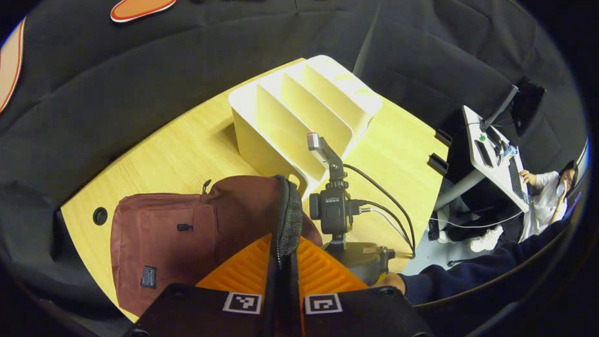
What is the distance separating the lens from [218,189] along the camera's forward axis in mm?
320

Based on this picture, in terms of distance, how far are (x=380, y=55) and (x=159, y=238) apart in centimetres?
137.8

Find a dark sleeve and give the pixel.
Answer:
(465, 273)

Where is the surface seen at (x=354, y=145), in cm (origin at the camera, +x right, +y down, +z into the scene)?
(15.8, -7.1, 57.1)

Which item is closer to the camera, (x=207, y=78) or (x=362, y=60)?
(x=207, y=78)

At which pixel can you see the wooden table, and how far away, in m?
(169, 154), 0.455 m

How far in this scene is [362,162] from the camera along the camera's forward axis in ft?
1.81

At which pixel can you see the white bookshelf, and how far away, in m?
[304, 109], 0.466 m

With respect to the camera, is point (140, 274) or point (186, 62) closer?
point (140, 274)

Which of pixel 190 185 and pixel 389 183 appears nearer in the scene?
pixel 190 185

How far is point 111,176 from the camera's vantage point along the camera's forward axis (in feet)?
1.24

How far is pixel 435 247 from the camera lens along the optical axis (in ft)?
3.83

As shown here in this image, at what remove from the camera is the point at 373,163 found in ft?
1.82

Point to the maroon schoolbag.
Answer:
[163, 244]

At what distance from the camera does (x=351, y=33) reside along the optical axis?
0.81m

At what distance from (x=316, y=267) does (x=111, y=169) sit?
58.8 cm

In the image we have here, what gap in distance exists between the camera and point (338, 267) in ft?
0.34

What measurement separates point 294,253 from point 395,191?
47.9 cm

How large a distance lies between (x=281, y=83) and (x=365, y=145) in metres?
0.31

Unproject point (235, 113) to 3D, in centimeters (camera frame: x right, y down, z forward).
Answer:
(-12.0, -11.7, 36.3)

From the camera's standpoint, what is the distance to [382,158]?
57.1cm

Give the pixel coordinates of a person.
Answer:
(546, 192)
